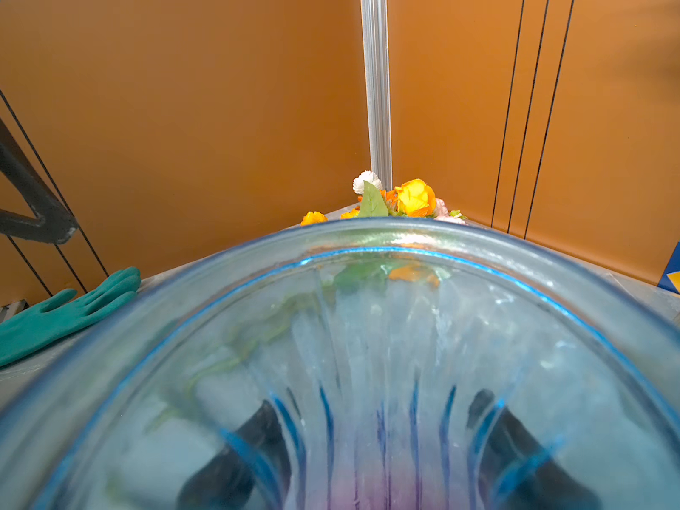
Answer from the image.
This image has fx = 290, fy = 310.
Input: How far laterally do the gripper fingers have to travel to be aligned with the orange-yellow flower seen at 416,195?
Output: 4.9 centimeters to the right.
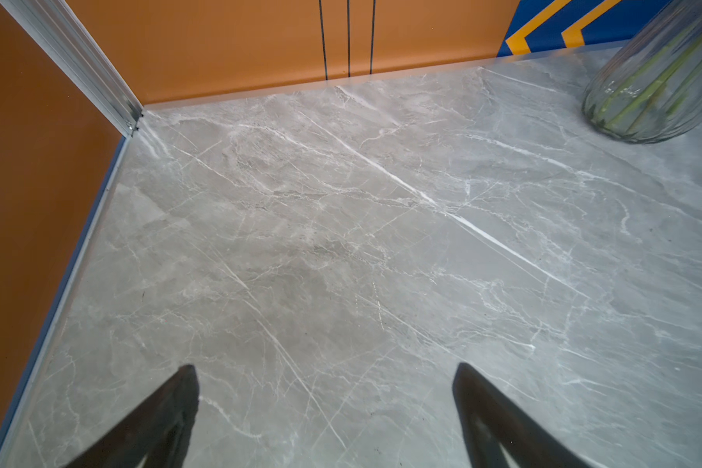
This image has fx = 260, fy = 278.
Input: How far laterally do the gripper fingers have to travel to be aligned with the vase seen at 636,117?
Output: 33.6 centimeters to the right.
